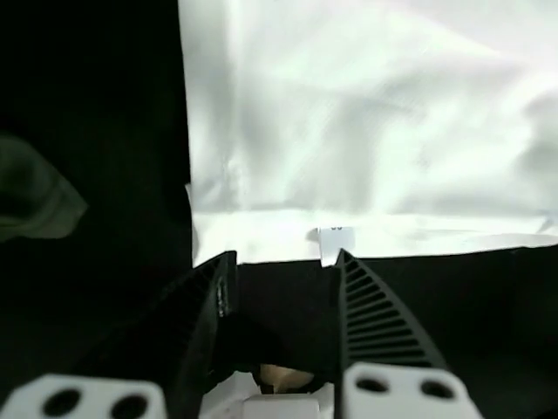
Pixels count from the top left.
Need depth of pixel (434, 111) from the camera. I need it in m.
about 0.159 m
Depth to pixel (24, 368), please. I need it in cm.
about 20.9 cm
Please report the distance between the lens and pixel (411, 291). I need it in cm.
about 18.8 cm
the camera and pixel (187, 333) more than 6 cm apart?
yep
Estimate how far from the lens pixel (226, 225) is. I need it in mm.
about 168 mm
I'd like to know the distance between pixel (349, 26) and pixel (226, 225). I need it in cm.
about 9.0 cm
